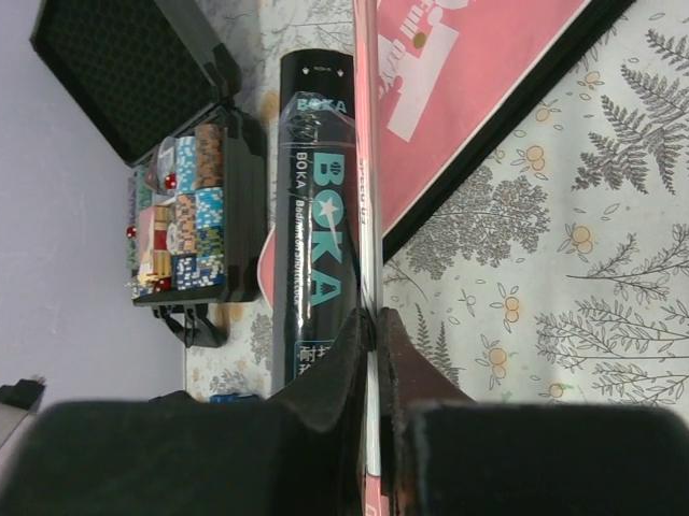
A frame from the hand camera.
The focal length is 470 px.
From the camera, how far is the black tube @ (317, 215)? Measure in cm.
~34.9 centimeters

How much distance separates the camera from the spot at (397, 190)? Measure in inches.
~14.1 inches

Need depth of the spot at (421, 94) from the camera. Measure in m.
~0.336 meters

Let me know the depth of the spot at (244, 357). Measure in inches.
~22.0 inches

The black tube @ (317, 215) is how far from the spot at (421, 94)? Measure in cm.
~11.7 centimeters

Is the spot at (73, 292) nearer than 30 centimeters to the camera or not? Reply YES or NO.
NO

